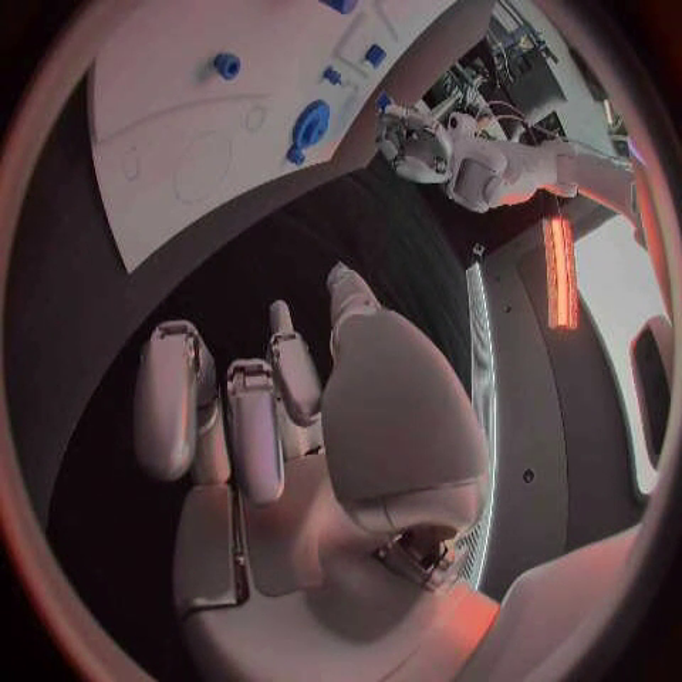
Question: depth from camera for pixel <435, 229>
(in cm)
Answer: About 194.0 cm.

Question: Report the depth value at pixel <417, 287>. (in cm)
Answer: About 128.1 cm.

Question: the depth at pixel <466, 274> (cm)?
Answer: About 244.0 cm.

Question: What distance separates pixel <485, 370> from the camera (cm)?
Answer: About 160.0 cm.

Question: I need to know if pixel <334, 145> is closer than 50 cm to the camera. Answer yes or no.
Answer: Yes.

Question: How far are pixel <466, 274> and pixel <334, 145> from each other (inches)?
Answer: About 115.7 in.

